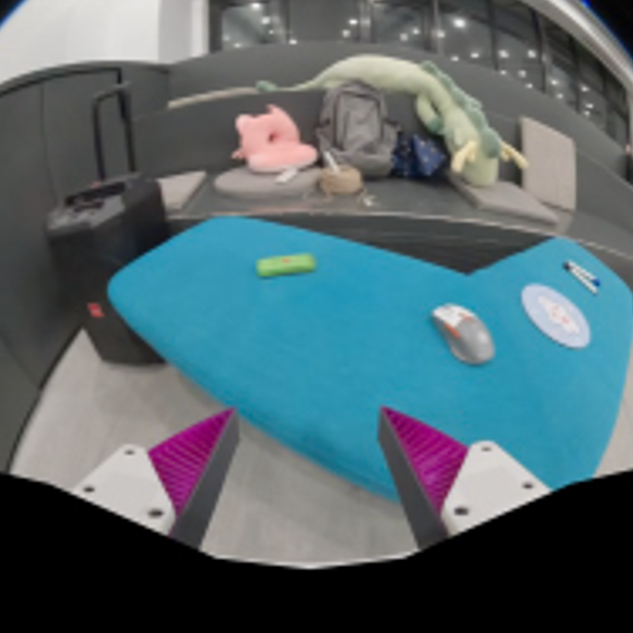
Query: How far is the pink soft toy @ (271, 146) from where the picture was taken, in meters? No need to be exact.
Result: 1.08 m
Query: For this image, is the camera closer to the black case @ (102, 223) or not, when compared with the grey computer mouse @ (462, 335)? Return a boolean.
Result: False
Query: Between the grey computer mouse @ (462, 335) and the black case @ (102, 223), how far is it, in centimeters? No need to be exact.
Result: 77 cm
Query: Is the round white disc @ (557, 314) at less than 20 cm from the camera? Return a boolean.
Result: False
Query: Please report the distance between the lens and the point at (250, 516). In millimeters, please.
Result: 583 mm
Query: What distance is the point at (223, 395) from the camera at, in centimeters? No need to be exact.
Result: 39 cm
